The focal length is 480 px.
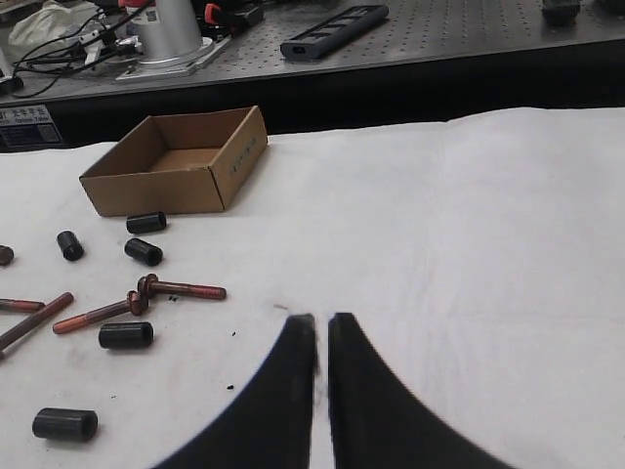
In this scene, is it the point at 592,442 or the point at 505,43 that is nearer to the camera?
the point at 592,442

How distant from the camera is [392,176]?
19.45 inches

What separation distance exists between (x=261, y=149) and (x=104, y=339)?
0.300 m

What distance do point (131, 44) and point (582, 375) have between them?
803 millimetres

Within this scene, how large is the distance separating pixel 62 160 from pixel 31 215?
143 millimetres

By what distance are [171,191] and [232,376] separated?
234mm

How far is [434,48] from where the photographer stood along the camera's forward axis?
2.072ft

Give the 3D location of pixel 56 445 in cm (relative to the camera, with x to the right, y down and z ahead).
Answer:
(-16.1, 14.3, 29.9)

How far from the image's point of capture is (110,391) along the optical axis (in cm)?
32.7

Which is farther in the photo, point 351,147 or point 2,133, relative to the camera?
point 2,133

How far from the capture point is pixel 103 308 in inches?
15.27

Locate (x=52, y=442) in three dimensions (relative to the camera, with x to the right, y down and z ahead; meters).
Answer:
(-0.165, 0.143, 0.301)

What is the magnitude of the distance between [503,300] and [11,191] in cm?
59.4

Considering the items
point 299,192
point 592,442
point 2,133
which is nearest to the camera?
point 592,442

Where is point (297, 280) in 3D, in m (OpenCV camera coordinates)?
(-0.015, 0.054, 0.387)

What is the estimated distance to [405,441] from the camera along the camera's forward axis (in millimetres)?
65

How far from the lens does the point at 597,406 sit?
263 mm

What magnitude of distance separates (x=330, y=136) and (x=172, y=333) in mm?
325

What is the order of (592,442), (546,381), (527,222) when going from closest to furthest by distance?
(592,442) < (546,381) < (527,222)

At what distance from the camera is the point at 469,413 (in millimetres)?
272

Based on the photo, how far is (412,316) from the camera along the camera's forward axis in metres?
0.337

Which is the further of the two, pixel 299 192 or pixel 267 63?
pixel 267 63

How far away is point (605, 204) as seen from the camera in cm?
40.2
